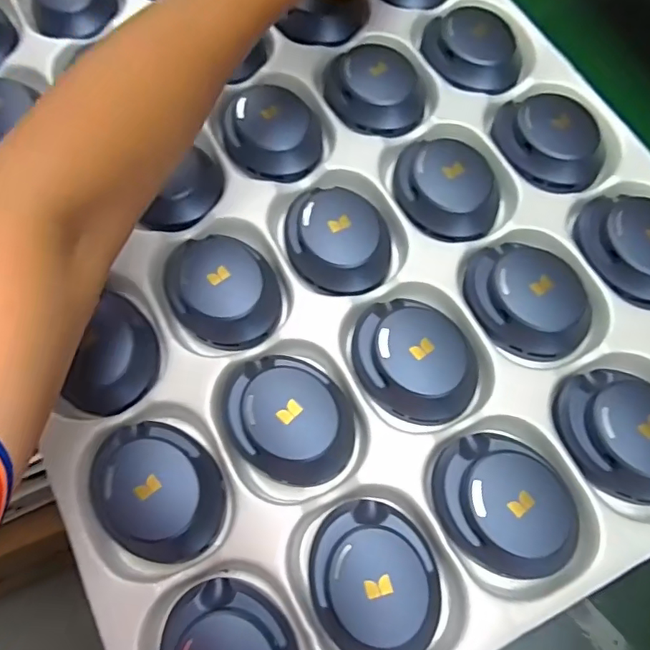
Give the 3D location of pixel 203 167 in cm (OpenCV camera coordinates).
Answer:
(-9.3, -11.7, 42.2)

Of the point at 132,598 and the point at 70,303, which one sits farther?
the point at 132,598

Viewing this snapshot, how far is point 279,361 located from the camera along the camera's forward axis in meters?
0.357

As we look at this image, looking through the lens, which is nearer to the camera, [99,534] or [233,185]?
[99,534]

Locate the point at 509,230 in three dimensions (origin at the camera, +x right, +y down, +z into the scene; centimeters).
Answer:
(13.6, -6.7, 40.2)

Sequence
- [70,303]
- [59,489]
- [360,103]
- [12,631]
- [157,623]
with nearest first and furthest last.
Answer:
[70,303], [157,623], [59,489], [360,103], [12,631]

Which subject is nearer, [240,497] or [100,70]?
[100,70]

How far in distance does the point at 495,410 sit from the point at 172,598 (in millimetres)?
234

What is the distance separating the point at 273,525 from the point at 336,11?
0.442m

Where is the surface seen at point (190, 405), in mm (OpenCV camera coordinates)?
(-91, 56, 349)

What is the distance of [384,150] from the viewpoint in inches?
17.28

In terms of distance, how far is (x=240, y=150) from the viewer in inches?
17.43

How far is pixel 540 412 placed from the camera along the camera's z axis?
33.7cm

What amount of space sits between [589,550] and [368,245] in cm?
24.5

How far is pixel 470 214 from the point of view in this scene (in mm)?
413

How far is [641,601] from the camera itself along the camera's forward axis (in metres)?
0.295

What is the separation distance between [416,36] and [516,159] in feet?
0.508

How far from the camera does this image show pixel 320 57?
482 mm

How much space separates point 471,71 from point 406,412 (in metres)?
0.304

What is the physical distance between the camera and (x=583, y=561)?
298mm

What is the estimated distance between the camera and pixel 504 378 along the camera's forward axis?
0.349 m

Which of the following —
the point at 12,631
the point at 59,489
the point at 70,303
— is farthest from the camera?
the point at 12,631

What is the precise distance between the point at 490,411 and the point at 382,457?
7.8 centimetres
